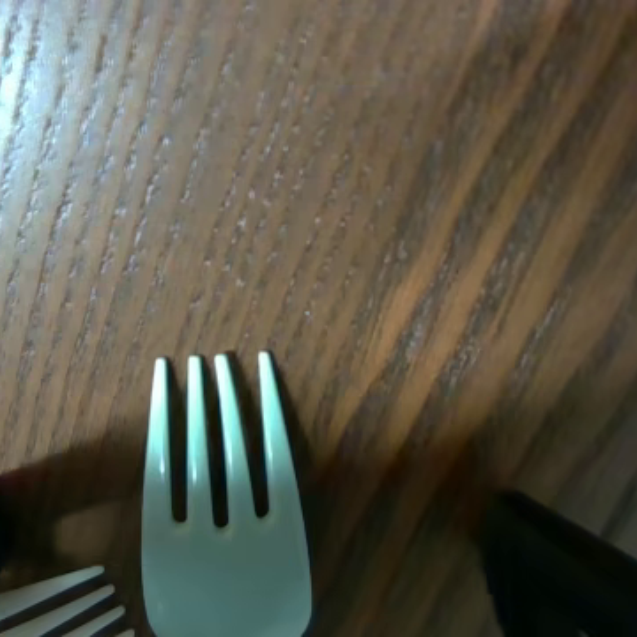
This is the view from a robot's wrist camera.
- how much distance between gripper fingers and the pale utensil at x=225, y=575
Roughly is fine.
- Close to 1 centimeter.
